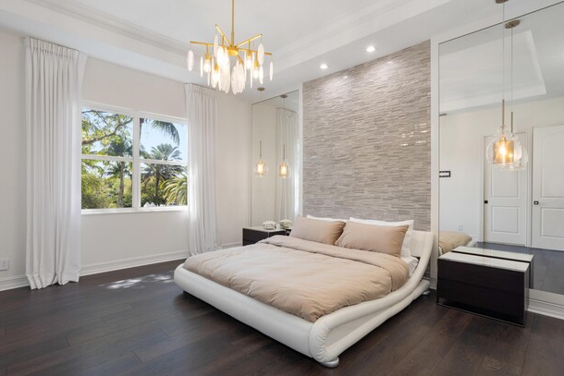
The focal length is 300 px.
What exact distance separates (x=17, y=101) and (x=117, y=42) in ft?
4.28

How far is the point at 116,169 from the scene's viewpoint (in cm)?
435

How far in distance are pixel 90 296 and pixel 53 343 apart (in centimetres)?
103

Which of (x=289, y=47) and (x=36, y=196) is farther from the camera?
(x=289, y=47)

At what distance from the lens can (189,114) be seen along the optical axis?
16.1 ft

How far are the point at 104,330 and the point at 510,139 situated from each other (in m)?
3.93

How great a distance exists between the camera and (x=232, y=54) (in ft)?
8.68

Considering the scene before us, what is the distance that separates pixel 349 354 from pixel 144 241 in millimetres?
3540

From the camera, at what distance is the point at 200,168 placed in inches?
196

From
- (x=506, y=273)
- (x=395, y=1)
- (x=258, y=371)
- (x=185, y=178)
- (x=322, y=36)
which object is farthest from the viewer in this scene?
(x=185, y=178)

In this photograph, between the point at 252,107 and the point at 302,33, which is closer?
the point at 302,33

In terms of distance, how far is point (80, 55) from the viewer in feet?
12.5

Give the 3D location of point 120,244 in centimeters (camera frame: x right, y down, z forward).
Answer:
(-228, 80, 425)

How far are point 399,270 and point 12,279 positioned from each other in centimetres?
421

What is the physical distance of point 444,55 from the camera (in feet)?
10.7

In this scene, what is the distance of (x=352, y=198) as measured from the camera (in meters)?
4.11

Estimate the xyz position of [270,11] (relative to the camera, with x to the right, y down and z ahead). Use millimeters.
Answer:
(-127, -1975, 3351)

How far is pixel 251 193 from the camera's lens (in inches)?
226

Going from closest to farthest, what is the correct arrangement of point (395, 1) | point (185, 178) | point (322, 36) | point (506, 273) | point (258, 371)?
1. point (258, 371)
2. point (506, 273)
3. point (395, 1)
4. point (322, 36)
5. point (185, 178)

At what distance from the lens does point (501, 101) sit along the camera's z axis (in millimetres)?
2841

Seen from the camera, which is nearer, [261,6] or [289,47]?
[261,6]

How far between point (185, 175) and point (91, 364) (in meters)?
3.44

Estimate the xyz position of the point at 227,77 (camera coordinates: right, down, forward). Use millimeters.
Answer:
(-471, -969, 2617)
